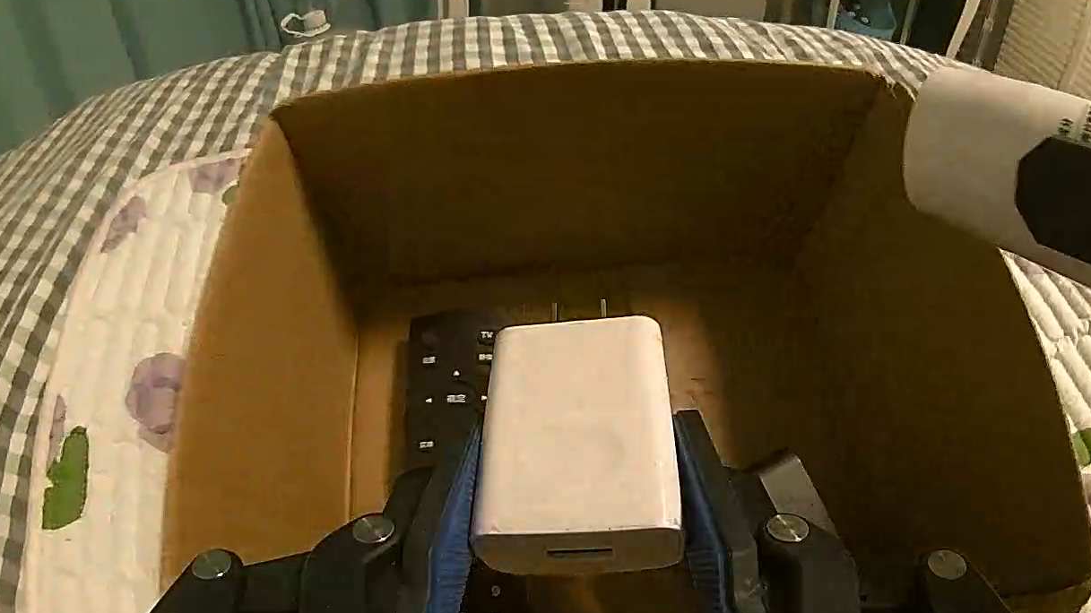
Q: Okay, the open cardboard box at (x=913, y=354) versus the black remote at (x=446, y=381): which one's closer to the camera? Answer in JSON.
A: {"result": "open cardboard box"}
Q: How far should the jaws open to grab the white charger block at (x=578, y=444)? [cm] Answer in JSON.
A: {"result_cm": 3.6}
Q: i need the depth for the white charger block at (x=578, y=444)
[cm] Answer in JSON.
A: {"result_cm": 10.1}
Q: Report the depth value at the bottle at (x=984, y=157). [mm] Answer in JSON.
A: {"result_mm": 79}
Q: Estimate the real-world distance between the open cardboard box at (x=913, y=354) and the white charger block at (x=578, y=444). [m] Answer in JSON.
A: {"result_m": 0.138}
